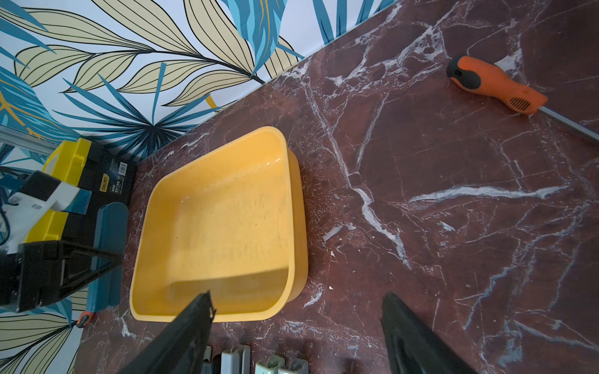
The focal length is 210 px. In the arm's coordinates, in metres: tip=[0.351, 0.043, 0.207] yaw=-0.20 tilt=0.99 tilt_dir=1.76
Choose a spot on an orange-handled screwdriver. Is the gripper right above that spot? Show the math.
Orange-handled screwdriver: pixel (479, 77)
Where the gripper would land: (377, 294)
Offset right in the picture ≈ 0.148 m
Offset up in the picture ≈ 0.212 m
Picture right, in the arm's axes = (cos(yaw), sin(yaw)) = (cos(-0.20), sin(-0.20)) = (0.980, -0.199)
Picture up, in the arm's axes = (-sin(yaw), cos(yaw)) = (0.199, 0.980)
Move = offset right × picture right + offset up × picture up = 0.148 × (0.980, -0.199) + 0.212 × (0.199, 0.980) = (0.187, 0.178) m
Target = tip + move = (0.351, 0.043) + (0.187, 0.178) = (0.538, 0.221) m
Length of the move = √(0.187² + 0.178²) = 0.258 m
Lined up (within 0.02 m)? 0.258 ≥ 0.02, so no
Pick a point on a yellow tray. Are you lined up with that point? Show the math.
Yellow tray: pixel (223, 242)
Where the gripper would land: (377, 294)
Offset right in the picture ≈ -0.264 m
Offset up in the picture ≈ 0.076 m
Picture right, in the arm's axes = (cos(yaw), sin(yaw)) = (cos(-0.20), sin(-0.20)) = (0.980, -0.199)
Picture up, in the arm's axes = (-sin(yaw), cos(yaw)) = (0.199, 0.980)
Move = offset right × picture right + offset up × picture up = -0.264 × (0.980, -0.199) + 0.076 × (0.199, 0.980) = (-0.244, 0.127) m
Target = tip + move = (0.351, 0.043) + (-0.244, 0.127) = (0.107, 0.170) m
Length of the move = √((-0.244)² + 0.127²) = 0.275 m
Lined up (within 0.02 m)? 0.275 ≥ 0.02, so no
